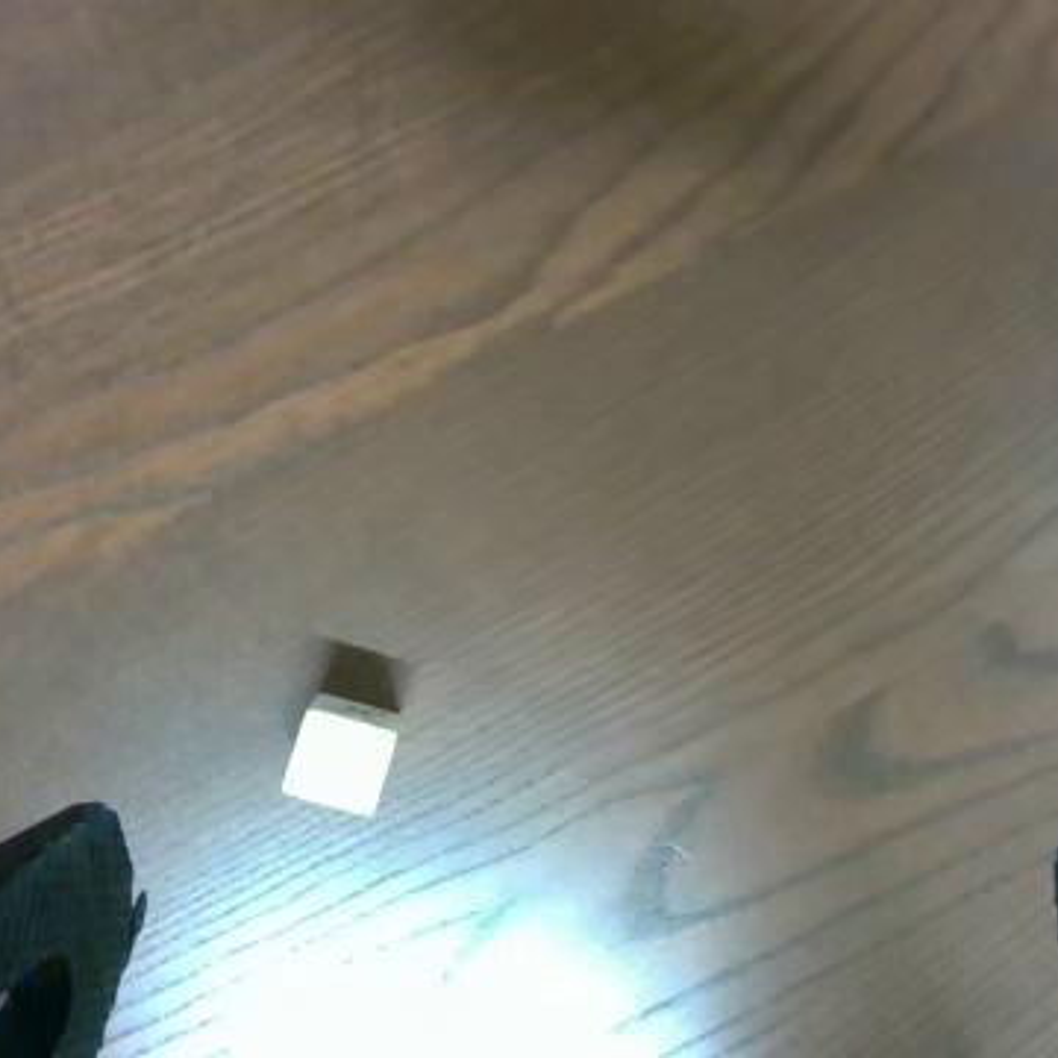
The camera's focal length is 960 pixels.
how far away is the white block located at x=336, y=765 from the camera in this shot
Approx. 31.4 centimeters
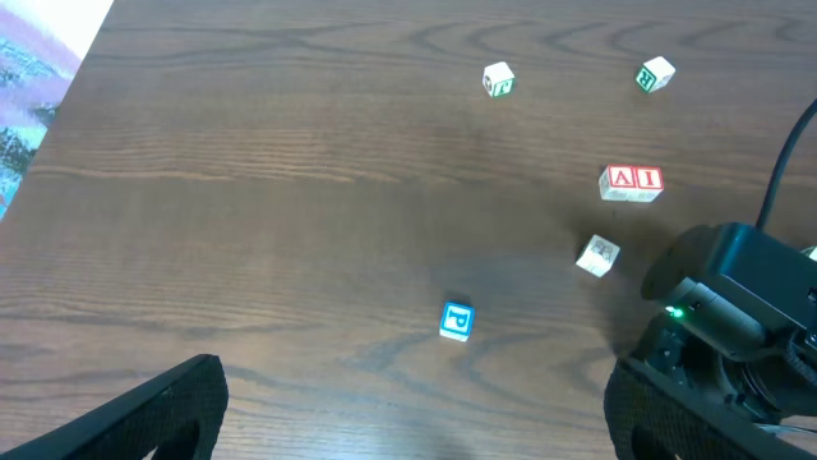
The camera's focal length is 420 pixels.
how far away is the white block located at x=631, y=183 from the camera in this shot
Approx. 47.2 centimeters
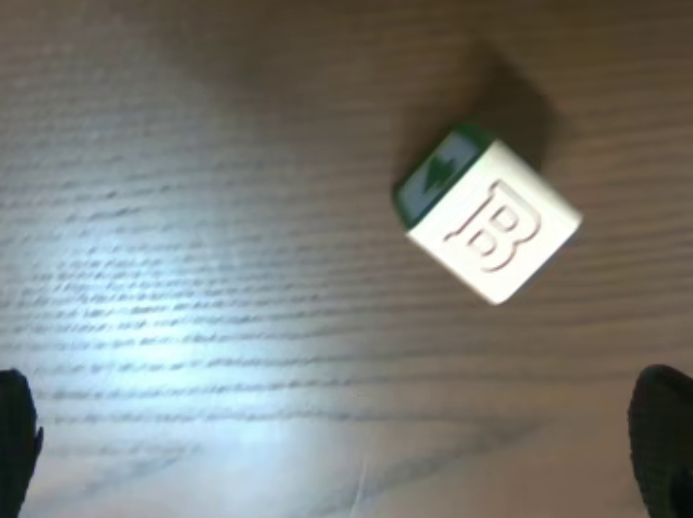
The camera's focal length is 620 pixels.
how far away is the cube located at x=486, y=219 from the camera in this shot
Approx. 14.2 centimeters
